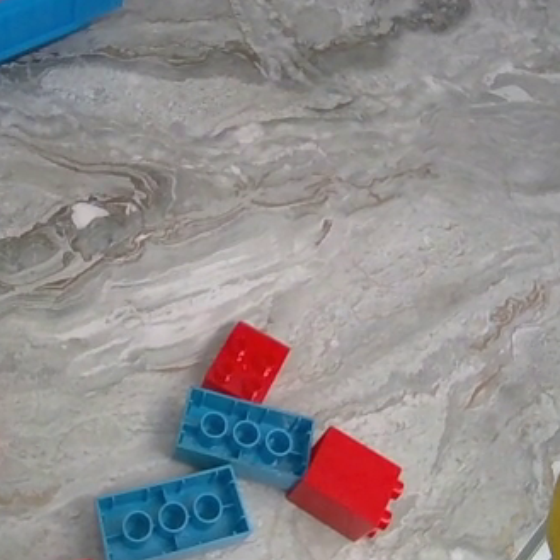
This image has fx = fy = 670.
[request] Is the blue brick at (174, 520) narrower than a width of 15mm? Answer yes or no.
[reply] No.
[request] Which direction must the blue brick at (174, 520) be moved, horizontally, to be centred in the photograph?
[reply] Right.
